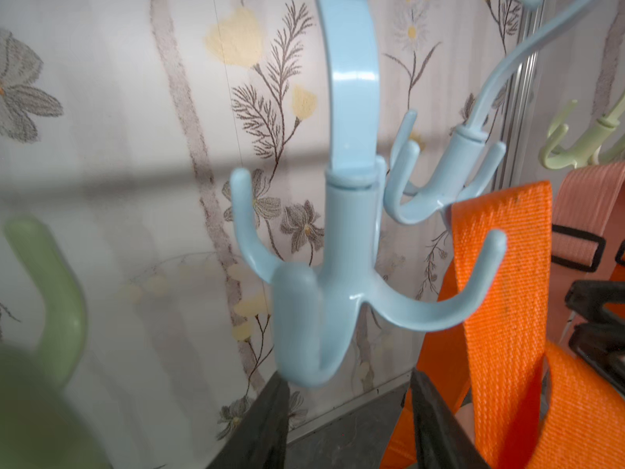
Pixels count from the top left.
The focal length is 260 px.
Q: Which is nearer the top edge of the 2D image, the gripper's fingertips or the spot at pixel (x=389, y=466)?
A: The gripper's fingertips
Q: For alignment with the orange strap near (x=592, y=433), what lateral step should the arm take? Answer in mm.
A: Right 116 mm
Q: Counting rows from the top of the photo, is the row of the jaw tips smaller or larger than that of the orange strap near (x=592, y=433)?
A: Smaller
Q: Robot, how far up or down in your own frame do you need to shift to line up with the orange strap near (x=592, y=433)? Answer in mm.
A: Down 49 mm
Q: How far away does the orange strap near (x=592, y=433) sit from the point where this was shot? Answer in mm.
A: 125 mm
